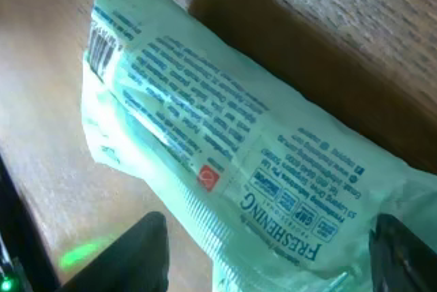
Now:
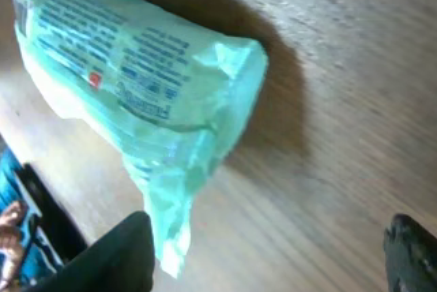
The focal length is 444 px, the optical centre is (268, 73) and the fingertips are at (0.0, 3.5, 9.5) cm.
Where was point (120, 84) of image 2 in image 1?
[250, 196]
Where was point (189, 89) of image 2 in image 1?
[350, 226]
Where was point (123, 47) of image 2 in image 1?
[261, 146]
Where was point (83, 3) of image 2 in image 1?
[200, 65]
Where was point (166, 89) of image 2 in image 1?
[322, 223]
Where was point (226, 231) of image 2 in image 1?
out of view
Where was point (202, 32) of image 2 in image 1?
[379, 154]
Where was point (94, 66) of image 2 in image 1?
[210, 158]
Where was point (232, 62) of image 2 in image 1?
[418, 203]
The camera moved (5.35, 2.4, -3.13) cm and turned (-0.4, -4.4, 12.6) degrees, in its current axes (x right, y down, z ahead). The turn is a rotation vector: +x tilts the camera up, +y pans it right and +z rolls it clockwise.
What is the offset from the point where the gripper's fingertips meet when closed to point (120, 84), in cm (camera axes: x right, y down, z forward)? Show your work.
Match in image 1: (250, 196)
Lens distortion: small
Without the rotation = (250, 196) rotated by (0.4, 4.4, -12.6) degrees = (311, 190)
Shift in x = 311 - 120 = 191 px
Pixels from centre = 311 - 268 = 43 px
Depth = (focal length · move right - pixels from centre · move ahead) / shift = (444 · 5.35 - 43 · (-3.13)) / 191 = (2375.4 - (-134.59)) / 191 = 2509.99 / 191 = 13.1 cm
Right of the camera = (x - centre x) · depth / focal length = (120 - 268) · 13.1 / 444 = -4.4 cm
Down from the camera = (y - centre y) · depth / focal length = (84 - 73) · 13.1 / 444 = 0.3 cm
Offset = (right, down, depth) - fingertips = (-4.4, 0.3, 13.1) - (0.0, 3.5, 9.5) = (-4.4, -3.2, 3.6) cm
Would the fingertips close on that exact spot? no
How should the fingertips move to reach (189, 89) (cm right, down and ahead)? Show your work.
Match in image 1: (350, 226)
Lens distortion: small
Without the rotation = (350, 226) rotated by (0.4, 4.4, -12.6) degrees = (417, 200)
Shift in x = 417 - 189 = 228 px
Pixels from centre = 417 - 268 = 149 px
Depth = (focal length · move right - pixels from centre · move ahead) / shift = (444 · 5.35 - 149 · (-3.13)) / 228 = (2375.4 - (-466.37)) / 228 = 2841.77 / 228 = 12.5 cm
Right of the camera = (x - centre x) · depth / focal length = (189 - 268) · 12.5 / 444 = -2.2 cm
Down from the camera = (y - centre y) · depth / focal length = (89 - 73) · 12.5 / 444 = 0.5 cm
Offset = (right, down, depth) - fingertips = (-2.2, 0.5, 12.5) - (0.0, 3.5, 9.5) = (-2.2, -3.0, 3.0) cm
Would the fingertips close on that exact spot? no
